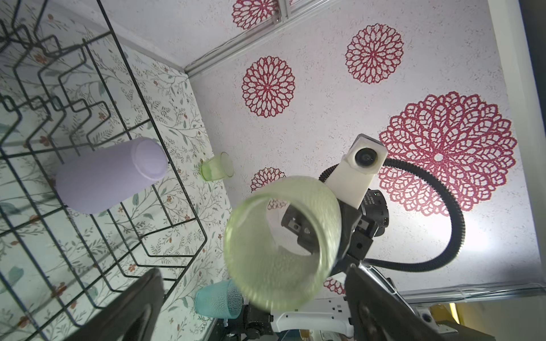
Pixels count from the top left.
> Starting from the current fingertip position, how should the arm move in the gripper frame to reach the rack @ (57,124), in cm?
31.9 left, then 1.0 up, then 24.9 forward
